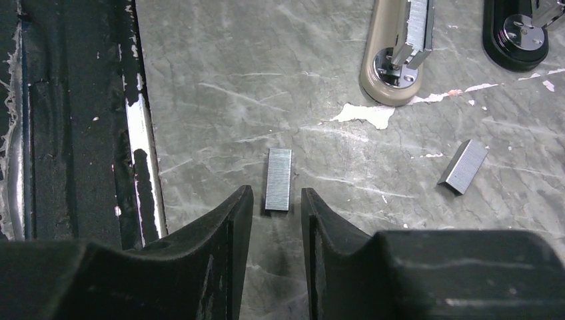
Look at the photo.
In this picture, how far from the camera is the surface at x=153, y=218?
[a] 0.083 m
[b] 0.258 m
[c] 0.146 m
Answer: c
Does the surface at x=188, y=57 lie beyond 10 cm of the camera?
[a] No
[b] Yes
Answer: b
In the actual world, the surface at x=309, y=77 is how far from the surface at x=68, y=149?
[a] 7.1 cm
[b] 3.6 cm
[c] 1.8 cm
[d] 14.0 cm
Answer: d
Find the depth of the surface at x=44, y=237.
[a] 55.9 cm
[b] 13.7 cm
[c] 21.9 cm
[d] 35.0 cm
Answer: b
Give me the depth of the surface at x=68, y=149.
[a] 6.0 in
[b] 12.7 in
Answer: a
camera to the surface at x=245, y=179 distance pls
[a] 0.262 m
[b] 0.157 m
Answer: b
